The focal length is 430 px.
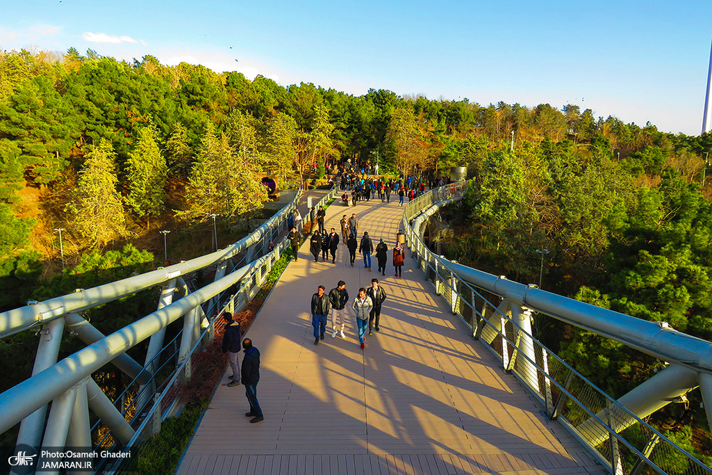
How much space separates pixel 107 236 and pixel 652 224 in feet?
124

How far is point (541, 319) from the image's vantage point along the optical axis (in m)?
22.0

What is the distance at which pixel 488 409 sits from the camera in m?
6.01

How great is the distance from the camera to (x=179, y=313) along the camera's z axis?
275 inches

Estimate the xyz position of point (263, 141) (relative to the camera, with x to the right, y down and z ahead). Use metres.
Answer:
(-9.88, -10.25, 45.62)

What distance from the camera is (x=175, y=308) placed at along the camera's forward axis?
6934 millimetres

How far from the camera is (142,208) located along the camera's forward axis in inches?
1628

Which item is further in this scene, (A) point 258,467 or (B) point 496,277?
(B) point 496,277

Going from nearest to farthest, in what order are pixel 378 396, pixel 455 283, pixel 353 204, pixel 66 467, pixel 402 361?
pixel 66 467
pixel 378 396
pixel 402 361
pixel 455 283
pixel 353 204

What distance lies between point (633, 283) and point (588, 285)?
6.15 metres

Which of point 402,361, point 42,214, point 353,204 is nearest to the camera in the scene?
point 402,361

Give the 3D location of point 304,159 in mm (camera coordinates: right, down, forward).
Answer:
(-5988, -9063, 49719)

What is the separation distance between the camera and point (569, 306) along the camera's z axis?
6445 millimetres

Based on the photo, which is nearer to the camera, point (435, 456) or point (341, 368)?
point (435, 456)

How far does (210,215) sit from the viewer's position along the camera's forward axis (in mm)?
32562

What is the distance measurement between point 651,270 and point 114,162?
44868 millimetres

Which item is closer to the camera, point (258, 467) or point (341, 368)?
point (258, 467)

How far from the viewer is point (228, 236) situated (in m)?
35.8

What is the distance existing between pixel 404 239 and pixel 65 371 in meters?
15.0

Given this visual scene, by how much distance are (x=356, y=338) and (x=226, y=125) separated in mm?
43123

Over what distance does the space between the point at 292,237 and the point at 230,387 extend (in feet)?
28.5

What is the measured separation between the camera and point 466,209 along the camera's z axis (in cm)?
3809

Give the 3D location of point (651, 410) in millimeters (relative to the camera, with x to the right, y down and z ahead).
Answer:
(3738, 2185, 5391)
